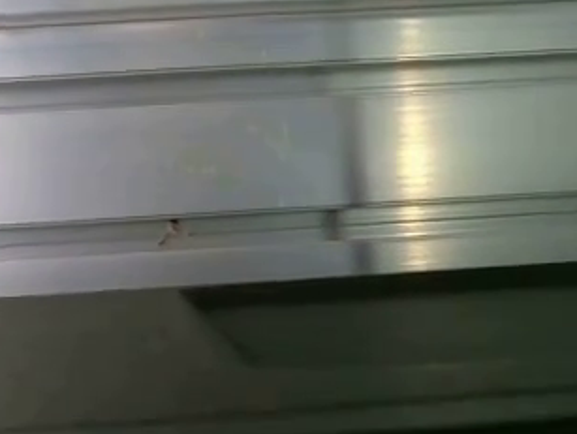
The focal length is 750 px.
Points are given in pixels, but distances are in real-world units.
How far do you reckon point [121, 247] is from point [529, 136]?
4.9 inches
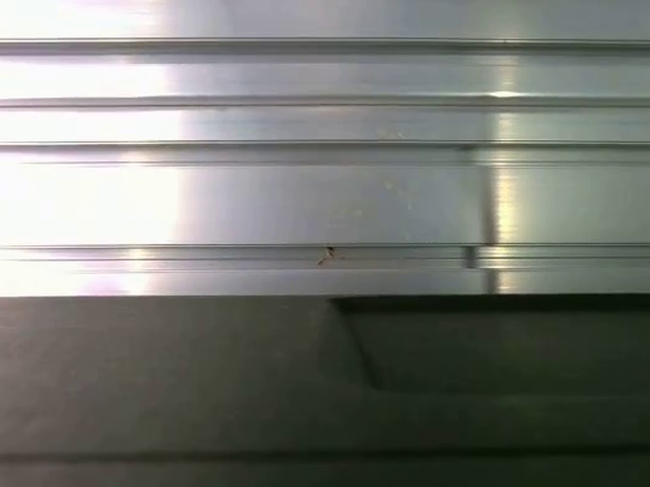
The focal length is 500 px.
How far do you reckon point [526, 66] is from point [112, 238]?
7.1 inches
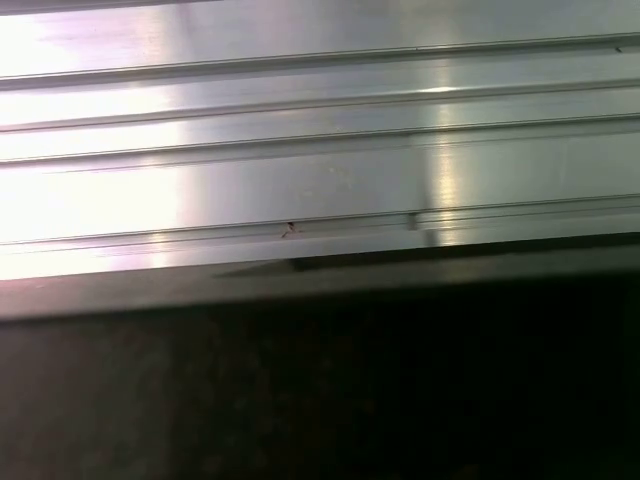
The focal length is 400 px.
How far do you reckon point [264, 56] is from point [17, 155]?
5.2 inches
